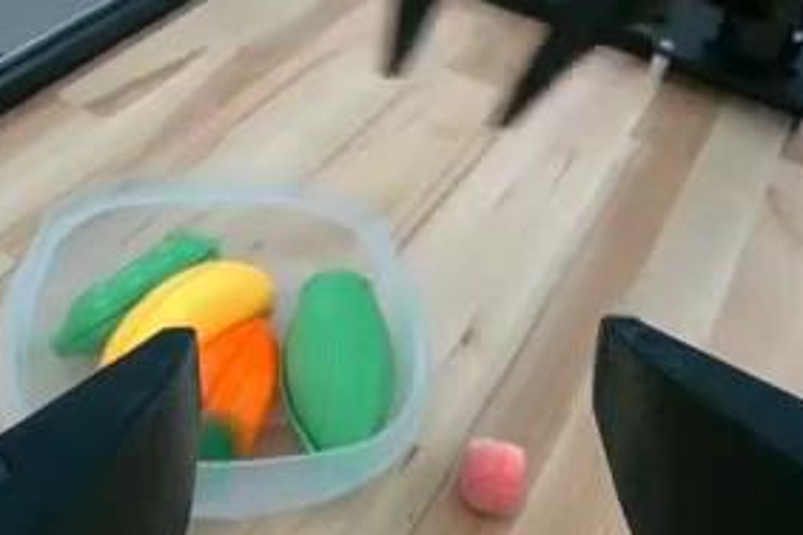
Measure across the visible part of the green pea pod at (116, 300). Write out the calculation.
Real size ≈ 8.6 cm
Opposite edges: (55, 349), (200, 233)
Size in the image = √((200 - 55)² + (349 - 233)²) = 186 px
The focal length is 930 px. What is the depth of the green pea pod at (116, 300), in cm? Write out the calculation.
Distance from the camera = focal length × real size / size in the image = 930 × 8.6 / 186 = 43.0 cm
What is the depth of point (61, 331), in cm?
39.8
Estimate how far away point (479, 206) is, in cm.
53.1
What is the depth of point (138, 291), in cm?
41.0
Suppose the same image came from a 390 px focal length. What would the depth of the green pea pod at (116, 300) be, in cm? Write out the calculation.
Distance from the camera = focal length × real size / size in the image = 390 × 8.6 / 186 = 18.0 cm
